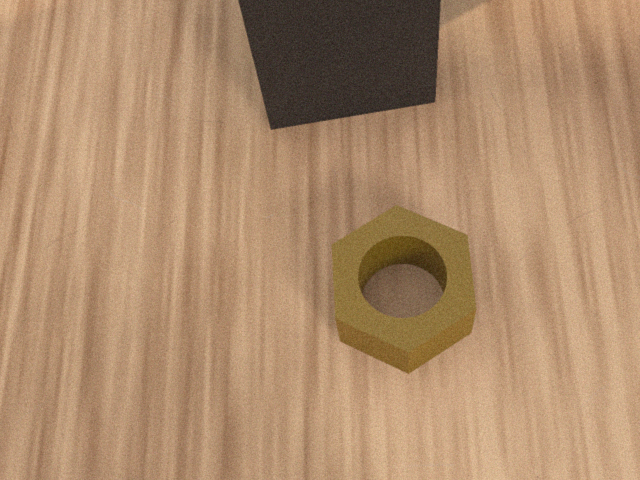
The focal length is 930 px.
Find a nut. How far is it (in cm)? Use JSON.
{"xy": [410, 248], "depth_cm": 27.0}
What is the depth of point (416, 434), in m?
0.26
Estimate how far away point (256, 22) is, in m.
0.25
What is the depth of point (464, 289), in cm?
25.4
